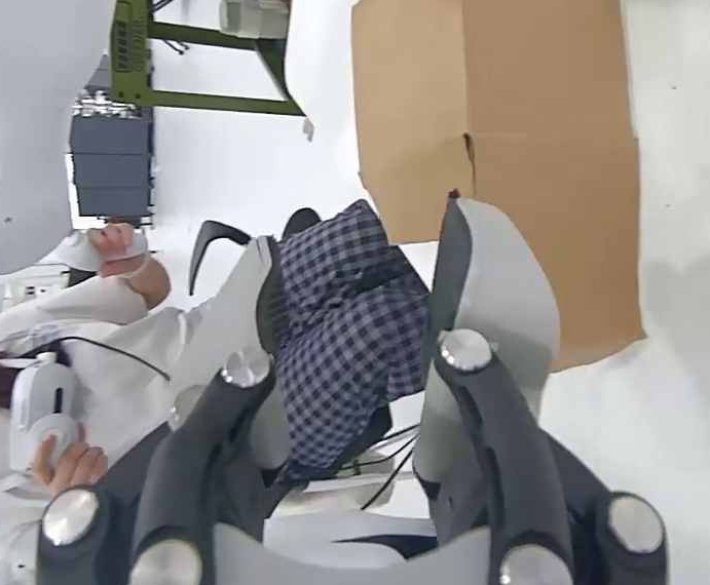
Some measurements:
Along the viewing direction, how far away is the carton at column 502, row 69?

Approximately 0.158 m.

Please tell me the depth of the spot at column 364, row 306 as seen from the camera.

Approximately 0.673 m.

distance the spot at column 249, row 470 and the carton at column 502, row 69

Approximately 0.146 m.

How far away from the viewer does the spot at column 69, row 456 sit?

Approximately 0.657 m.

